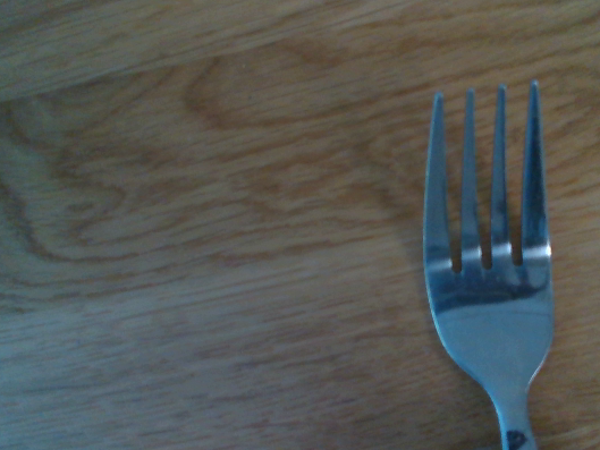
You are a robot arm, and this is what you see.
Question: What's the z-distance of the surface at (49, 87) from the camera? (Unit: inches) Answer in a sentence.
Answer: The distance from the camera to the surface at (49, 87) is 7.2 inches.

Question: need distance the surface at (40, 1) to the surface at (148, 330)
(Unit: inches) Answer in a sentence.
Answer: In the real scene, the surface at (40, 1) and the surface at (148, 330) are separated by 3.6 inches, point to point.

Question: Need depth of the surface at (467, 417) from the camera. (Unit: inches) Answer in a sentence.
Answer: From where the picture was taken, the surface at (467, 417) is about 6.4 inches away.

Question: Range to the surface at (339, 17)? (Unit: inches) Answer in a sentence.
Answer: From the lens, the surface at (339, 17) is about 7.0 inches away.

Question: Say the depth of the surface at (148, 330). (Unit: inches) Answer in a sentence.
Answer: The scene depth at the surface at (148, 330) is 6.8 inches.

Question: What depth does the camera see the surface at (413, 446) at? (Unit: inches) Answer in a sentence.
Answer: The surface at (413, 446) has a depth from the camera of 6.5 inches.

Question: Less than 10 inches between the lens and the surface at (563, 211)?
Answer: yes

